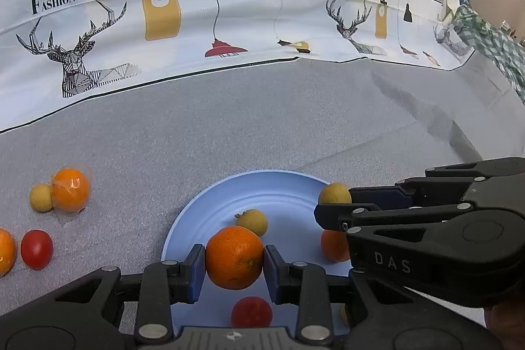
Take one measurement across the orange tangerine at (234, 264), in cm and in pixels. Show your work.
Actual size ≈ 3.6 cm
Edges: (234, 225), (234, 290)
Size in the image = 290 - 225 = 65 px
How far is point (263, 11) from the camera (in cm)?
45.8
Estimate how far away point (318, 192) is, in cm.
25.9
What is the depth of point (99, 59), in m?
0.37
